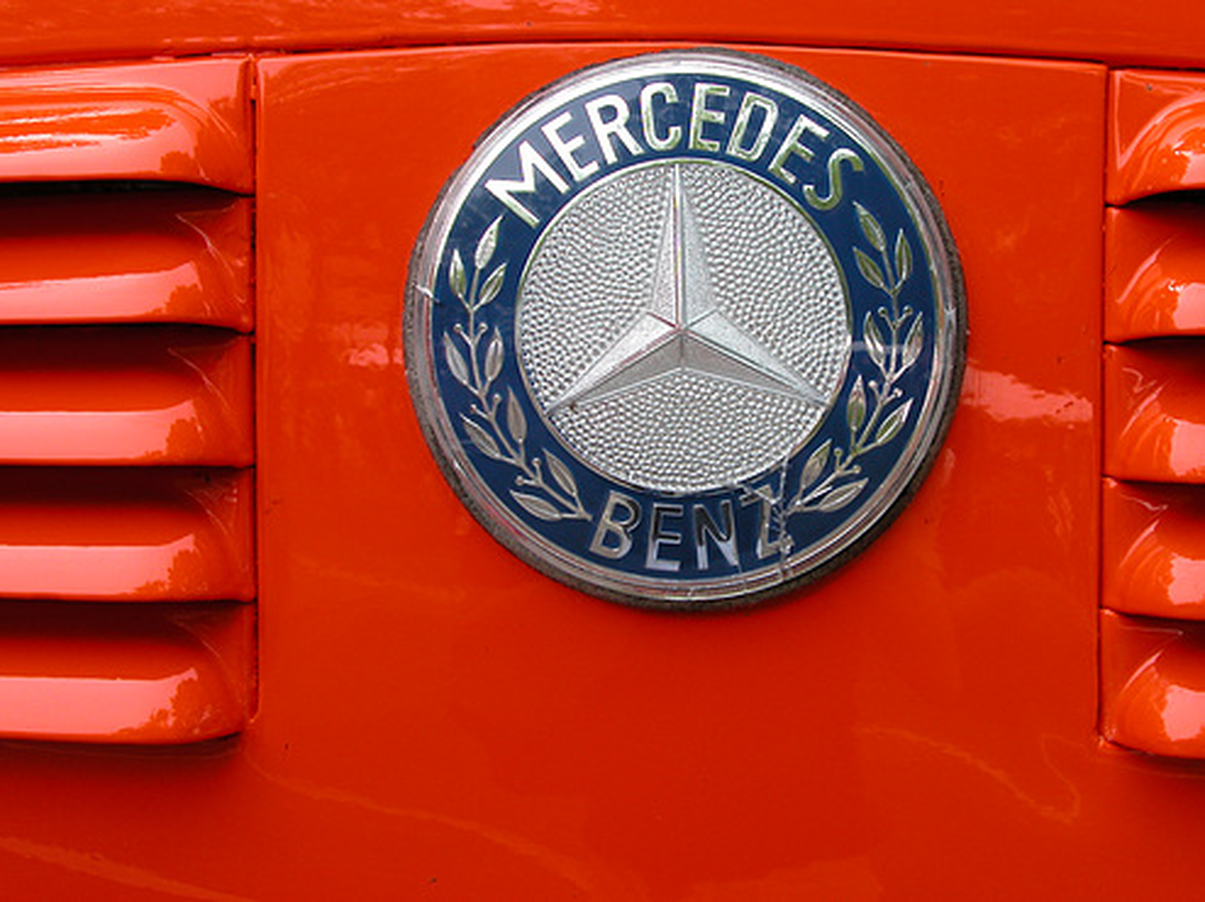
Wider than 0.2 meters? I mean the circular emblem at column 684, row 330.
No.
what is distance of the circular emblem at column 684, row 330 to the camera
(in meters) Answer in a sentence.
The circular emblem at column 684, row 330 has a depth from the camera of 0.402 meters.
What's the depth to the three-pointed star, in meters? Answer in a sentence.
The distance from the camera to the three-pointed star is 0.402 meters.
